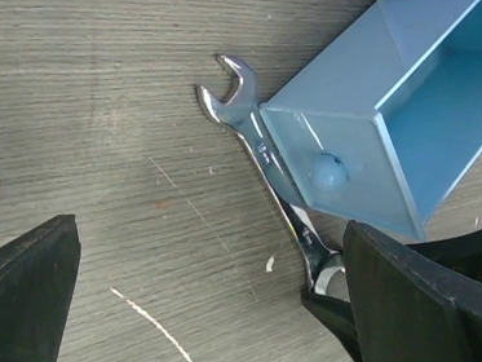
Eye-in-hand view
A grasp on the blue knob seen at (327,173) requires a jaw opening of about 1.8 cm.
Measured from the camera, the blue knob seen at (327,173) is 24.7 cm away.
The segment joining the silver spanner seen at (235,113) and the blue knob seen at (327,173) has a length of 5.5 cm.
